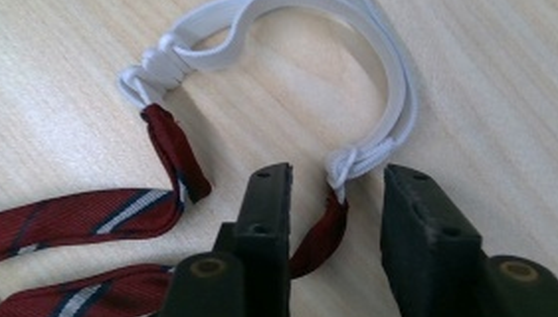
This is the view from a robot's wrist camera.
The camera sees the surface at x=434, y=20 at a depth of 119 millimetres.
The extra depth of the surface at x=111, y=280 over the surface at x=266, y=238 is 42 millimetres.
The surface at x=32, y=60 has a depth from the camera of 125 millimetres.
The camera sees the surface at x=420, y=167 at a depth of 118 millimetres.
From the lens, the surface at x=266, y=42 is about 121 millimetres away.
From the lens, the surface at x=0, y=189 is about 125 millimetres away.
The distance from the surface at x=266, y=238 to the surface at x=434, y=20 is 84 millimetres.
